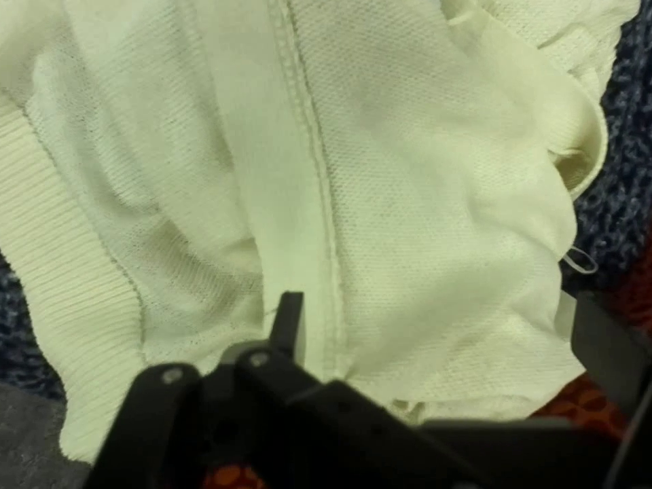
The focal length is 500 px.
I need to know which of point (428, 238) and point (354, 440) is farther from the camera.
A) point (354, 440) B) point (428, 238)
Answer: B
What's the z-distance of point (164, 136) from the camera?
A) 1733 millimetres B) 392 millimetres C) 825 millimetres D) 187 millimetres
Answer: D
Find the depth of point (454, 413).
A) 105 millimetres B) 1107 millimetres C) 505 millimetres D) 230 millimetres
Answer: D
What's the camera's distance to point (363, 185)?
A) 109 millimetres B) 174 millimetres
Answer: B
